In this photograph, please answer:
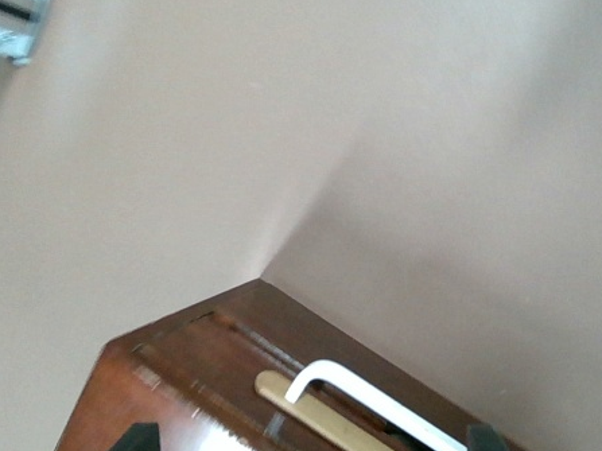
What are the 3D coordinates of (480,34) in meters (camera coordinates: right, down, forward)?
(0.138, -0.146, 0.397)

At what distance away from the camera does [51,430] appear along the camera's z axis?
0.56 m

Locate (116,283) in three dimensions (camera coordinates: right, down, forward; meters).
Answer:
(-0.178, 0.057, 0.521)

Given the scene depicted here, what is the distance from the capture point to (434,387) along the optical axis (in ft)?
1.41

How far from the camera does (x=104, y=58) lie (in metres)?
0.50

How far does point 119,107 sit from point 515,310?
1.295ft

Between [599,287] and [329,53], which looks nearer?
[599,287]

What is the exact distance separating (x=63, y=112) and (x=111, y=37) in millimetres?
86

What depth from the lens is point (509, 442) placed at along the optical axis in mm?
408

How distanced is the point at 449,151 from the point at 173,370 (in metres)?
0.27

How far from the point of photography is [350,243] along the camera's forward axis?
0.44 m

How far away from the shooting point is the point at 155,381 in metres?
0.27

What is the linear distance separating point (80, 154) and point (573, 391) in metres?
0.49

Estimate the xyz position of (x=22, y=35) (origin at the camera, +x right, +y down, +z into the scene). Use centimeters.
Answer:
(-25.6, -17.5, 51.5)

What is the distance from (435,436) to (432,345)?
0.16m

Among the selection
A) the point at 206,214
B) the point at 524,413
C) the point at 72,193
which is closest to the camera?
the point at 524,413

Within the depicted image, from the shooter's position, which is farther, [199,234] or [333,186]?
[199,234]

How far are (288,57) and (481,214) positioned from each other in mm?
206

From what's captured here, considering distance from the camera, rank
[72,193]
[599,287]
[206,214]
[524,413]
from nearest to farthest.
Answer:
1. [599,287]
2. [524,413]
3. [206,214]
4. [72,193]

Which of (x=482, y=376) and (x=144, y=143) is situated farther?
(x=144, y=143)

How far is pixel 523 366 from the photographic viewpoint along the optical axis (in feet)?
1.33

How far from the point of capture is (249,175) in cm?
46.7

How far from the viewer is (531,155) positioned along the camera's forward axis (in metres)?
0.39
